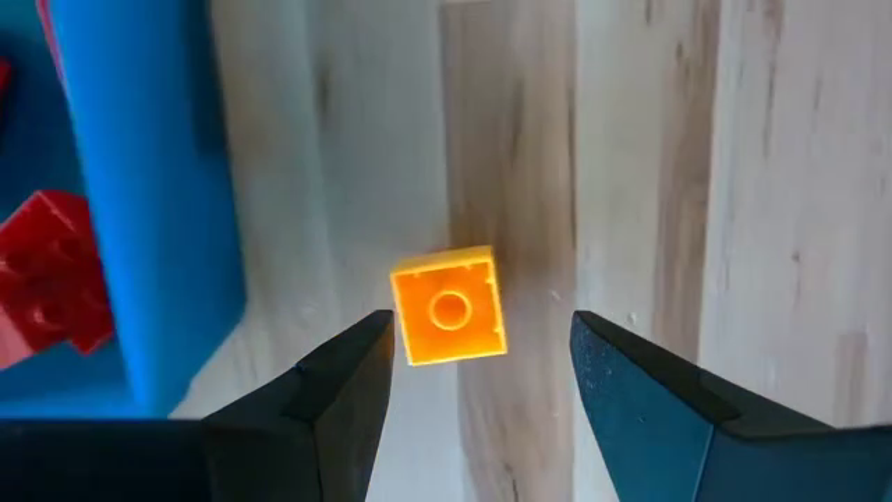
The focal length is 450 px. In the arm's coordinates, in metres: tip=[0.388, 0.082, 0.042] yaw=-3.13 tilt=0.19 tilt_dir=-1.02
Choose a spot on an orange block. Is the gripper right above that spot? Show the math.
Orange block: pixel (443, 283)
Where the gripper would land: (492, 295)
Offset right in the image ~ -0.016 m
Offset up in the image ~ 0.003 m
Image right, in the arm's axes = (cos(yaw), sin(yaw)) = (cos(-3.13), sin(-3.13)) = (-1.000, -0.012)
Image up, in the arm's axes = (-sin(yaw), cos(yaw)) = (0.012, -1.000)
Move = offset right * image right + offset up * image up = -0.016 * (-1.000, -0.012) + 0.003 * (0.012, -1.000) = (0.016, -0.003) m
Goal = tip + move = (0.388, 0.082) + (0.016, -0.003) = (0.404, 0.079) m
Length of the move = sqrt(0.016**2 + (-0.003)**2) = 0.016 m
Lined up (within 0.02 m)? 0.016 < 0.02, so yes
